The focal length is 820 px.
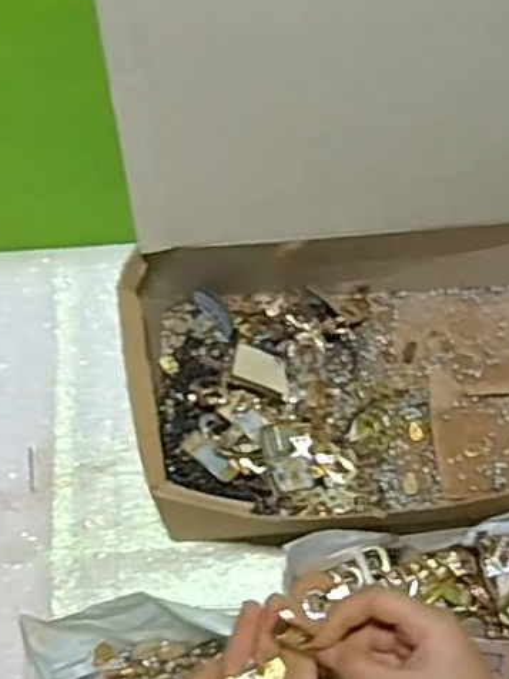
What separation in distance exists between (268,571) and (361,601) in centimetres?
17.1

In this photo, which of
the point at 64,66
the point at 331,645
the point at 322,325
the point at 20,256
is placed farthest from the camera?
the point at 20,256

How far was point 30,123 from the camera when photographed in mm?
603

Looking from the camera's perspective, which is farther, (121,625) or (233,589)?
(233,589)

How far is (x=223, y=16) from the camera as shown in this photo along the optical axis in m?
0.52

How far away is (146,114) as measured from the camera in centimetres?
54.5

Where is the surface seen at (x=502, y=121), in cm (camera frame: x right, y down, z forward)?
(17.1, -14.8, 56.3)

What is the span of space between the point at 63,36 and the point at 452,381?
36.3 cm

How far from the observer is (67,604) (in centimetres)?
58.0

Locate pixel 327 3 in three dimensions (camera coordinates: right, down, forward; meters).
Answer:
(0.046, -0.205, 0.523)

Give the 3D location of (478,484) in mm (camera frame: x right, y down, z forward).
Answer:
(165, 107, 585)

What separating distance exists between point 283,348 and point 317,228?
97mm

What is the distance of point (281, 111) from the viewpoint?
1.824ft

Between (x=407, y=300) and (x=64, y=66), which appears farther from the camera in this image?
(x=407, y=300)

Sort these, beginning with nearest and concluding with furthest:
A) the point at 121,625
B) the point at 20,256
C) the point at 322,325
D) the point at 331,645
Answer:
the point at 331,645 → the point at 121,625 → the point at 322,325 → the point at 20,256

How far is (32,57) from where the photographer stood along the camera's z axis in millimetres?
559

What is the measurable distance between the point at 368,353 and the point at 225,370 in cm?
12.2

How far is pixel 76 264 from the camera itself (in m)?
0.72

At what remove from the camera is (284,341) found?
636 mm

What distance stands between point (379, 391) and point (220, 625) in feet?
0.78

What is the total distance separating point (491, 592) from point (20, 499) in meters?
0.35

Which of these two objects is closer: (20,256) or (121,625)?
(121,625)

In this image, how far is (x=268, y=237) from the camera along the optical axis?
0.59 m
